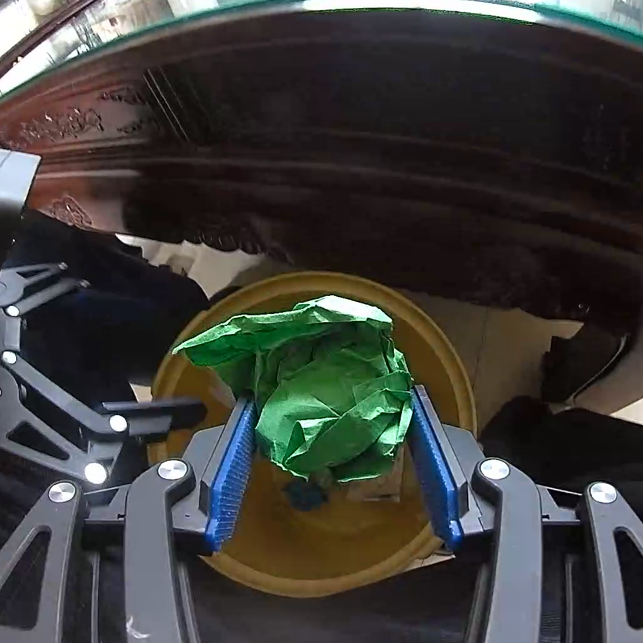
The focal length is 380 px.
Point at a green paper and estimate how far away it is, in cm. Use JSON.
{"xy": [322, 368], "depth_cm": 11.5}
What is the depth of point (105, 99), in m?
0.282
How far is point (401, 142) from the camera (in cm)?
24.5
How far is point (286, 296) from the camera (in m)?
0.375
